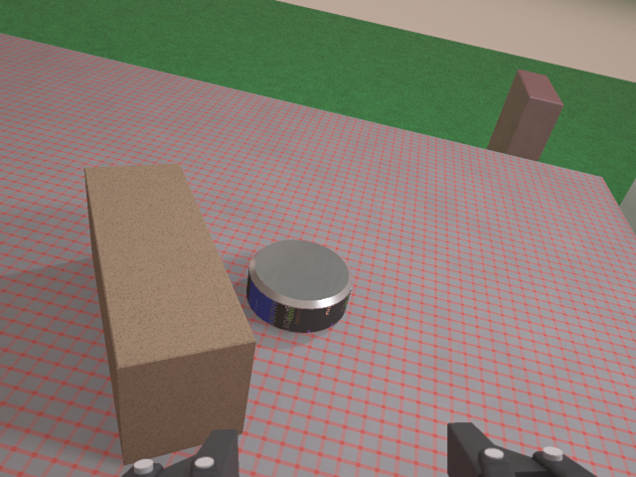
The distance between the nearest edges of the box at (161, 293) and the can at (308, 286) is 3.8 cm.
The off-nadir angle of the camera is 55°.
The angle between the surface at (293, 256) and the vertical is 90°.
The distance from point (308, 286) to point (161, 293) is 13.5 cm.
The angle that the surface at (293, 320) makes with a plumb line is 0°.
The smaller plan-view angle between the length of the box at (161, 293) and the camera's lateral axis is 66°.
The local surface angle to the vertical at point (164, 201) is 90°.
